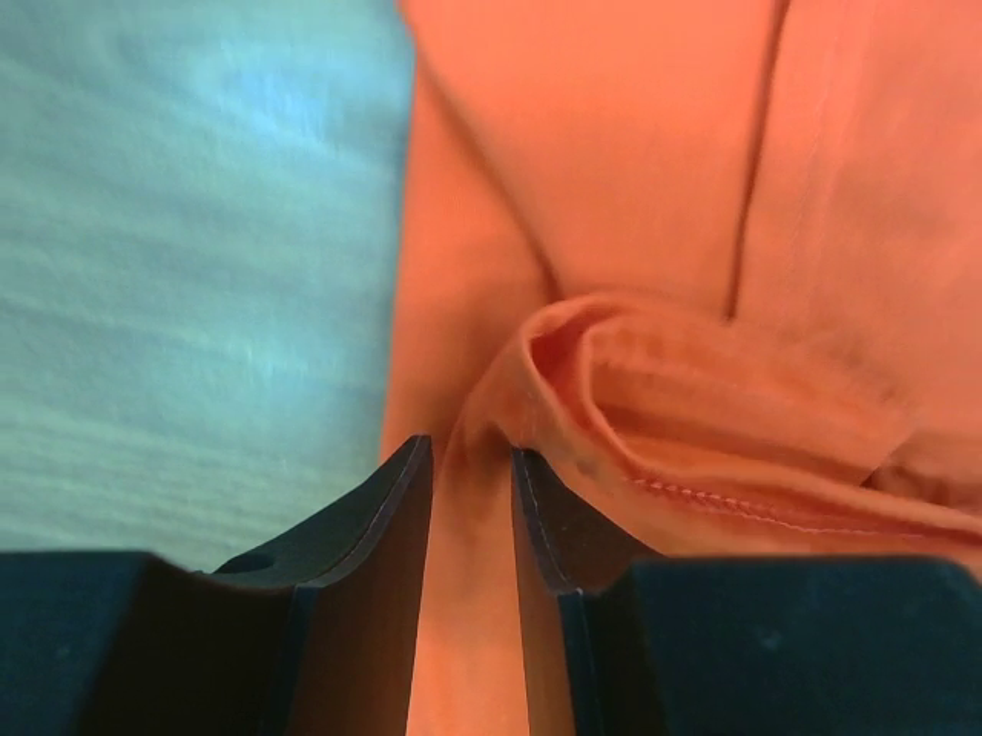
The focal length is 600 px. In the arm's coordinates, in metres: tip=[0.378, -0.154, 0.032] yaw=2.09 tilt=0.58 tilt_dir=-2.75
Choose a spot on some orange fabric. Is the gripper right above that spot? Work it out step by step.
Orange fabric: pixel (691, 276)
Going straight down, the gripper lands at: (467, 432)
Gap right in the image ≈ 0.058 m
Gap up in the image ≈ 0.041 m
Image right, in the arm's axes = (cos(yaw), sin(yaw)) = (cos(2.09), sin(2.09)) = (-0.496, 0.868)
Image up, in the arm's axes = (-sin(yaw), cos(yaw)) = (-0.868, -0.496)
Move = gap right × image right + gap up × image up = 0.058 × (-0.496, 0.868) + 0.041 × (-0.868, -0.496) = (-0.064, 0.030) m
Target = tip + move = (0.378, -0.154) + (-0.064, 0.030) = (0.314, -0.124) m
Length of the move = √((-0.064)² + 0.030²) = 0.071 m
Lined up (within 0.02 m)? 0.071 ≥ 0.02, so no
